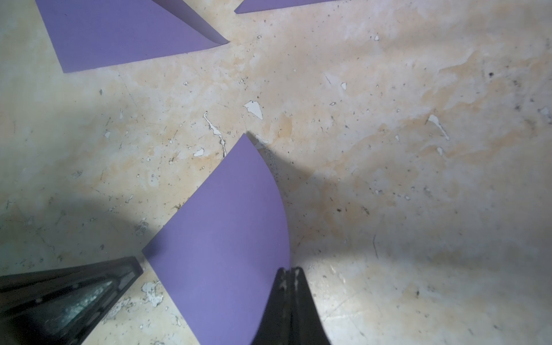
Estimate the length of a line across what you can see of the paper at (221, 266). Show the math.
Real size ~ 13.0 cm
Endpoints: (181, 313), (281, 199)
Size in pixels = sqrt((281 - 181)**2 + (313 - 199)**2) = 152 px
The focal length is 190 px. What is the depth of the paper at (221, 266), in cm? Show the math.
Depth = focal length * real size / size in pixels = 190 * 13.0 / 152 = 16.2 cm
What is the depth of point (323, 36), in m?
0.166
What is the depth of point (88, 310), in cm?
13.4
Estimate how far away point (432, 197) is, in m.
0.140
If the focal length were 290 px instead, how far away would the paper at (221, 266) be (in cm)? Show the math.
Depth = focal length * real size / size in pixels = 290 * 13.0 / 152 = 24.8 cm
